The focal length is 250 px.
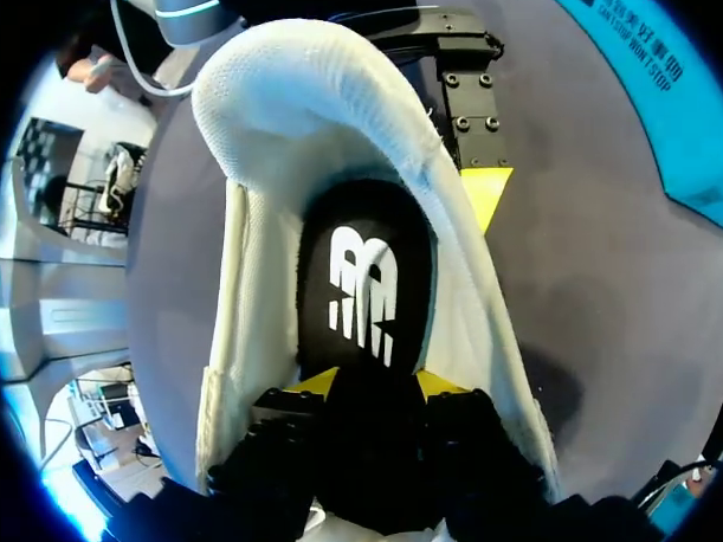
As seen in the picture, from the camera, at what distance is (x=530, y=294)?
0.373ft

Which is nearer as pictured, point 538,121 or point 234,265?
point 234,265

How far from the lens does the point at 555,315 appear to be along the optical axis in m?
0.108

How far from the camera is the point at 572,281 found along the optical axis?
0.105 m

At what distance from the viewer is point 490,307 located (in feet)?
0.204

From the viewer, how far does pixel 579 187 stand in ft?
0.343

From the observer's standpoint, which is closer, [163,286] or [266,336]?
[266,336]

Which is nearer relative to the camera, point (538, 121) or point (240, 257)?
point (240, 257)

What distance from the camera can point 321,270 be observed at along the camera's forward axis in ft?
0.374

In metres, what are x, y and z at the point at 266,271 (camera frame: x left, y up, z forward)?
(0.033, 0.000, 0.082)

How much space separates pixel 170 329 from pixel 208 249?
0.357ft

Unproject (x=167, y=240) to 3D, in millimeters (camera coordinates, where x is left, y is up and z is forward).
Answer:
(212, 34, 209)

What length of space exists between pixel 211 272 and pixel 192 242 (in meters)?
0.045

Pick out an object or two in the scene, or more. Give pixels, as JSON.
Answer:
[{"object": "black insole", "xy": [365, 272]}]

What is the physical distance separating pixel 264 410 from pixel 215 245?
15.8 centimetres

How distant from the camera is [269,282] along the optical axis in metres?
0.084

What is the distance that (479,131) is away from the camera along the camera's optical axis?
0.241 ft

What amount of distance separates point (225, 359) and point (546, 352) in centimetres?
15.4
